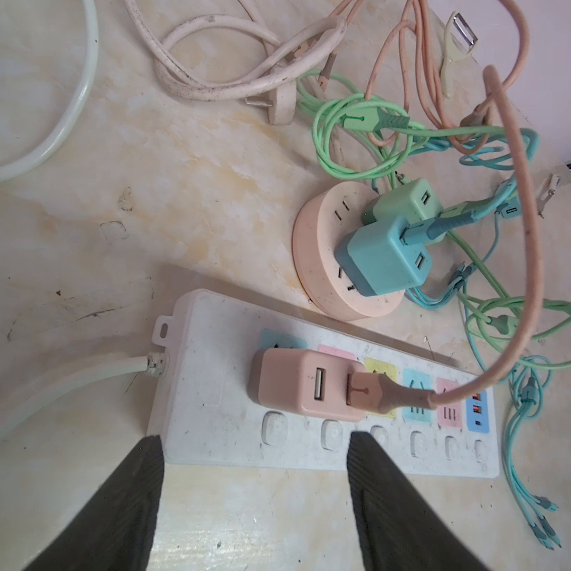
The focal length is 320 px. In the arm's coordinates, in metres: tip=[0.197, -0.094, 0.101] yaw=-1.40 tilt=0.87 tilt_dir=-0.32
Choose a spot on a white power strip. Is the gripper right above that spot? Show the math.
White power strip: pixel (215, 429)
Spot straight below the gripper: (181, 423)
Offset right in the image ≈ 0.018 m
Offset up in the image ≈ -0.004 m
Image right, in the arm's axes = (cos(yaw), sin(yaw)) = (cos(-1.40), sin(-1.40)) = (0.170, -0.985)
Image up, in the arm's axes = (-sin(yaw), cos(yaw)) = (0.985, 0.170)
Move = offset right × image right + offset up × image up = 0.018 × (0.170, -0.985) + (-0.004) × (0.985, 0.170) = (-0.001, -0.018) m
New position = tip + move = (0.197, -0.094) + (-0.001, -0.018) = (0.196, -0.112) m
Length of the move = √((-0.001)² + (-0.018)²) = 0.018 m
Lined up (within 0.02 m)? 0.018 < 0.02, so yes
